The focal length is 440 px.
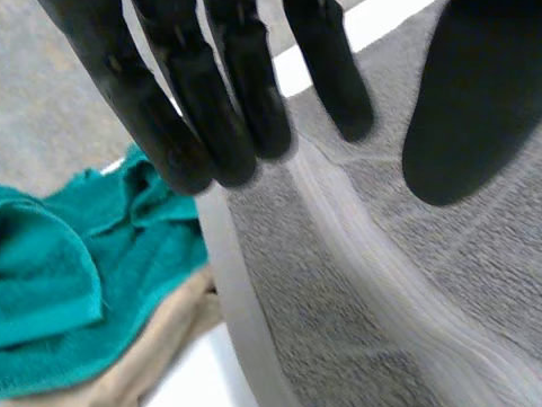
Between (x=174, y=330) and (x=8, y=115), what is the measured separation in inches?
18.04

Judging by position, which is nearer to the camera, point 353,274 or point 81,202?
point 353,274

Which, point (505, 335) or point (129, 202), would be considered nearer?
point (505, 335)

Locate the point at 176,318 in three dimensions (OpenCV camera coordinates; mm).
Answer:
(-52, 64, 248)

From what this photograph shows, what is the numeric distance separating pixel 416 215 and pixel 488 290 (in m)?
0.06

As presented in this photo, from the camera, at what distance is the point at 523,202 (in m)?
0.22

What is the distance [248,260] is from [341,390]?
9.6cm

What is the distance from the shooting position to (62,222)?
0.950ft

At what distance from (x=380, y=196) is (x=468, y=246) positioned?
0.206 feet

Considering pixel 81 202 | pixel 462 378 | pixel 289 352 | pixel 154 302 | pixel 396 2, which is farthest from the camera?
pixel 396 2

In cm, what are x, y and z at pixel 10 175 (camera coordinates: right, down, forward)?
(-34.0, -3.7, 59.7)

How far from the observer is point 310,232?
10.36 inches

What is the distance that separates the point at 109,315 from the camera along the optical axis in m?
0.27

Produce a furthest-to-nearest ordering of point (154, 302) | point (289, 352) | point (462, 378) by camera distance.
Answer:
point (154, 302) → point (289, 352) → point (462, 378)

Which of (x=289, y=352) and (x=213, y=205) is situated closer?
(x=289, y=352)

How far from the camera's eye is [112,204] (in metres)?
0.33

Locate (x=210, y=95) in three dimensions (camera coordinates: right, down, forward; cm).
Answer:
(-1.7, -3.0, 12.3)

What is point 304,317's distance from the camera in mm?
224

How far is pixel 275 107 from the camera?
0.13m

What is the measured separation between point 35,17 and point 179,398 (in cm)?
49.8

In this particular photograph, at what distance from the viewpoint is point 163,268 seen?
27.2 cm

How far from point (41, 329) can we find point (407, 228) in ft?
0.72

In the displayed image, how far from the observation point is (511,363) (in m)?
0.17
